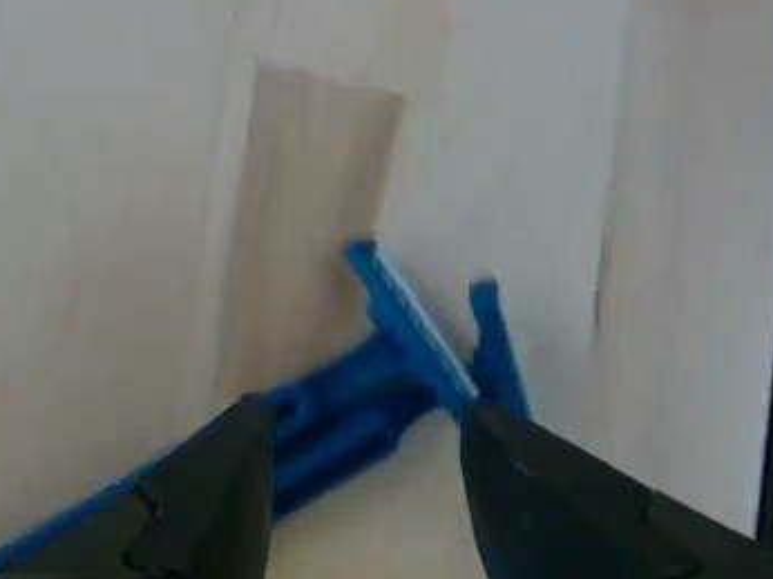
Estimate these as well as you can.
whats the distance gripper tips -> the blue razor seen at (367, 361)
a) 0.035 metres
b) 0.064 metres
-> a
